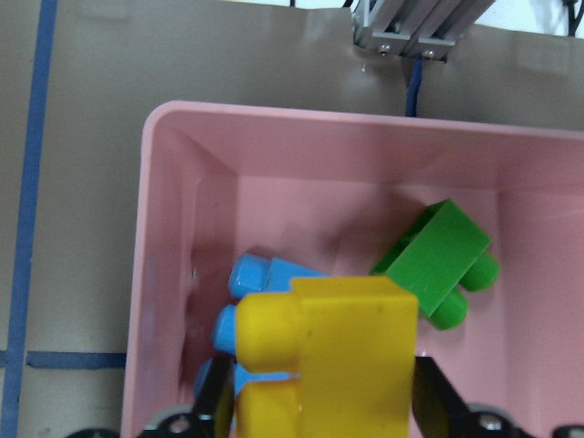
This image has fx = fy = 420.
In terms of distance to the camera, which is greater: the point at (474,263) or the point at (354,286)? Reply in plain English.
For the point at (474,263) versus the point at (354,286), the deeper object is the point at (474,263).

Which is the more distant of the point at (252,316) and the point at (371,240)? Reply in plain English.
As for the point at (252,316) and the point at (371,240), the farther away is the point at (371,240).

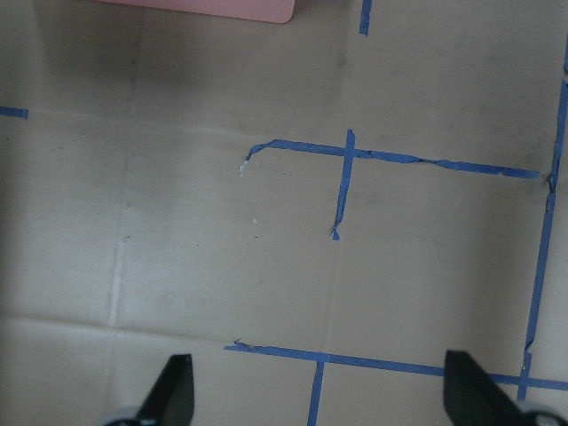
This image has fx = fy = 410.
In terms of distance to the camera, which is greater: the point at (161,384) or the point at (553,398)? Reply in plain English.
For the point at (161,384) versus the point at (553,398), the deeper object is the point at (553,398).

